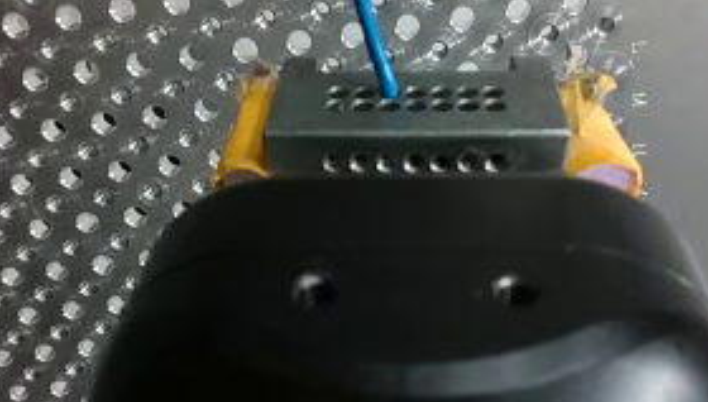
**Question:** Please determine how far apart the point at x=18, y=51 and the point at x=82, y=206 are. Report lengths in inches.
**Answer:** Approximately 2.5 in

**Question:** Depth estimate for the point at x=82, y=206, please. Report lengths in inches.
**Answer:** Approximately 12.1 in

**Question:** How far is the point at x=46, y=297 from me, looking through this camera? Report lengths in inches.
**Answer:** Approximately 12.9 in

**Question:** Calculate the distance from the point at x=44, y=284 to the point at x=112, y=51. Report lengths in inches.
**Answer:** Approximately 4.1 in

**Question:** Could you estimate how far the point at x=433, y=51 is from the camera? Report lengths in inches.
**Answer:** Approximately 11.1 in

